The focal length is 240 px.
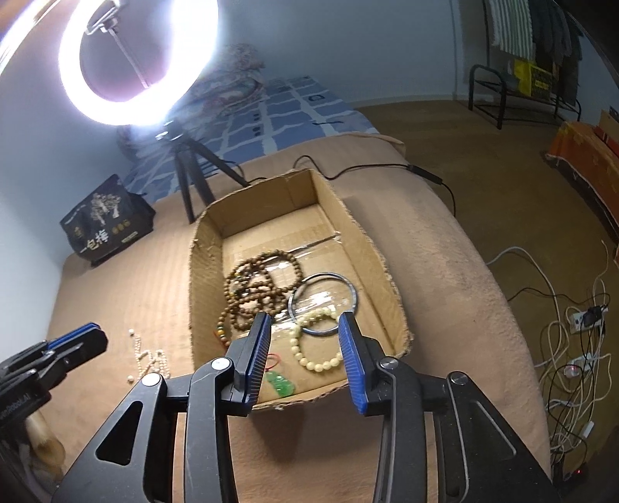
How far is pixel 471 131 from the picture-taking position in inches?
38.02

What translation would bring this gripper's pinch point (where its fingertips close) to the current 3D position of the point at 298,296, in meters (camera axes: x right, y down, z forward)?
(-0.008, 0.006, 0.127)

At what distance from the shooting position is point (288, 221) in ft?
1.09

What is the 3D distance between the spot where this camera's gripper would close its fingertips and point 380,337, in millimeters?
110

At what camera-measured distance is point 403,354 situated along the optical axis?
0.14m

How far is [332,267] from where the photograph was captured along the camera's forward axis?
27.0cm

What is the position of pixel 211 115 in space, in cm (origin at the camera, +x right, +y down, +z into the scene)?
(-41.2, -62.7, 86.2)

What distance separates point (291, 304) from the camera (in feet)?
0.81

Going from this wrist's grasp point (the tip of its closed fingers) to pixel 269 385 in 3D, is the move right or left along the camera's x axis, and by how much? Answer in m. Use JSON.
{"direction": "left", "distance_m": 0.035}

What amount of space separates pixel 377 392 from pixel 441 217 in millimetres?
292

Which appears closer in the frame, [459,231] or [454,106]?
[459,231]

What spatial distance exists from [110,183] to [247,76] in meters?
0.74

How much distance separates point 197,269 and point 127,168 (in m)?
1.07

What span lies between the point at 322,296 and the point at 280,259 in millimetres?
76

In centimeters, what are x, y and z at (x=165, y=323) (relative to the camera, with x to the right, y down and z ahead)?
(-19.4, 9.2, 28.3)

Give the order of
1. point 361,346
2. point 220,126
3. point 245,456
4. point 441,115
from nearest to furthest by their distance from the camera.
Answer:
point 361,346
point 245,456
point 220,126
point 441,115

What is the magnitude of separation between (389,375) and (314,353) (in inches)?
5.86

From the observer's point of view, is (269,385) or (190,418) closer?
(190,418)

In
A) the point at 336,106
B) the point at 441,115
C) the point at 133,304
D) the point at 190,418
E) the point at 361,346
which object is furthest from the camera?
the point at 441,115

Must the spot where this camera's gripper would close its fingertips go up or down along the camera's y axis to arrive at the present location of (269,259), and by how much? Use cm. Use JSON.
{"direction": "up", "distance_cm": 3.4}

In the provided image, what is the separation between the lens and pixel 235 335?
0.24m

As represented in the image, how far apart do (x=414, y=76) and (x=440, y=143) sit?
759 mm

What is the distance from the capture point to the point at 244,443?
0.576ft

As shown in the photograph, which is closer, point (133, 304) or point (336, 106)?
point (133, 304)

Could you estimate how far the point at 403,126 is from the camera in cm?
109.0

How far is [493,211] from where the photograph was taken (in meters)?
0.64

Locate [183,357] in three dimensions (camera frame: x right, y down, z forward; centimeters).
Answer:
(-14.9, 12.3, 24.6)
